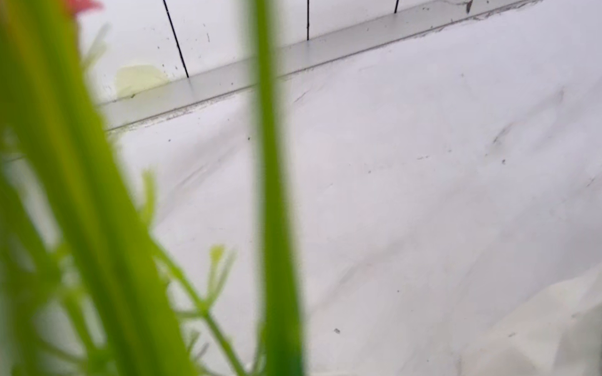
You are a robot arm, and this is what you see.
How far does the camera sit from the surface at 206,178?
19.1 cm.
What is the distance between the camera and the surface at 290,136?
20.3 cm.
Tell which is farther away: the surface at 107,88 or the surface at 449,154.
The surface at 107,88.
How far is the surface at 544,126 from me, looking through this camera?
20.7 cm.
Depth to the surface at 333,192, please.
18.9 cm.
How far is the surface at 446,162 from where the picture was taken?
19.7 cm.
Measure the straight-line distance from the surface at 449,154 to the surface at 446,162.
0.4 cm.
